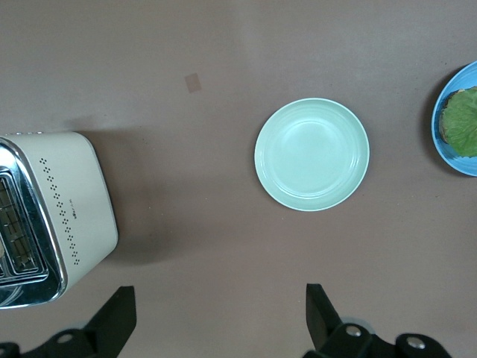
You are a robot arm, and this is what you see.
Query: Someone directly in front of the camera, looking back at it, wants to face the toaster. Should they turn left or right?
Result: Right.
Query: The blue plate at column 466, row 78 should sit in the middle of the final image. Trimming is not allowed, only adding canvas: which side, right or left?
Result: Right.
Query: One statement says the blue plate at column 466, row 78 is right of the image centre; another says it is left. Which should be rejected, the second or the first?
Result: The second.
